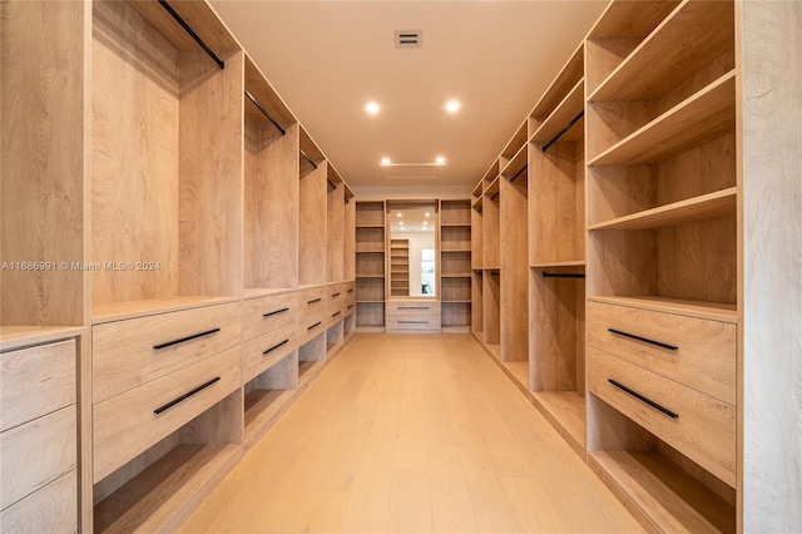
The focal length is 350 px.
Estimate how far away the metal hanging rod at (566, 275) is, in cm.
257.8
